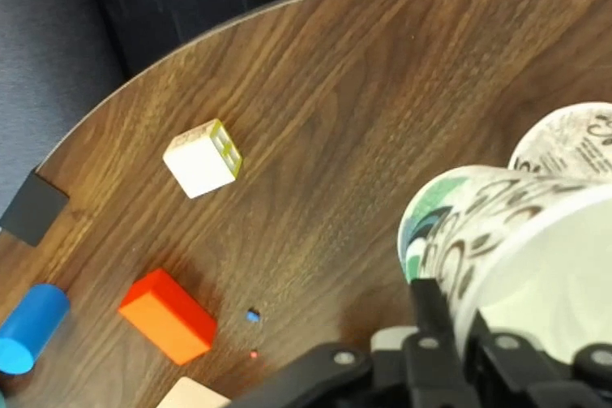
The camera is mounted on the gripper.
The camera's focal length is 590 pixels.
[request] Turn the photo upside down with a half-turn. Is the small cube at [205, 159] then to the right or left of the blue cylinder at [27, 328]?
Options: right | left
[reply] left
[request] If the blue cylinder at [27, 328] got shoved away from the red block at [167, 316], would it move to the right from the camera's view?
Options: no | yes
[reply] no
